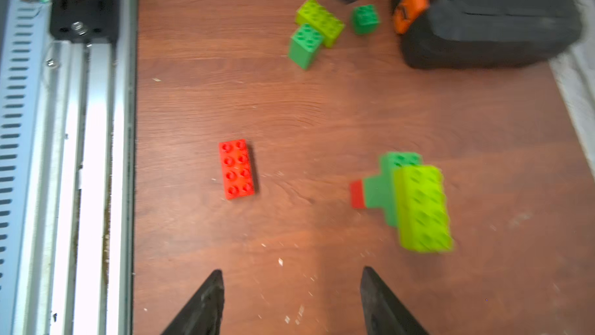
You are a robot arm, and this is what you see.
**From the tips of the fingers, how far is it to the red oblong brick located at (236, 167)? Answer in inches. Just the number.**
6.9

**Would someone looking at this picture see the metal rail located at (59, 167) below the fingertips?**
no

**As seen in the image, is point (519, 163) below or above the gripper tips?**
above

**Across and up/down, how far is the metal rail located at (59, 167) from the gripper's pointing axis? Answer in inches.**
10.1 to the left and 1.2 down

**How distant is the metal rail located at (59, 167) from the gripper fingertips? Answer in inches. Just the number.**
11.7

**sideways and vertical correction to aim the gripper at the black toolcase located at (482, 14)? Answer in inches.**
9.9 to the right and 4.5 up

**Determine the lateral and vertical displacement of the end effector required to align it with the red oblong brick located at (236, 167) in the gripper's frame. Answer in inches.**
2.7 to the left and 1.4 down

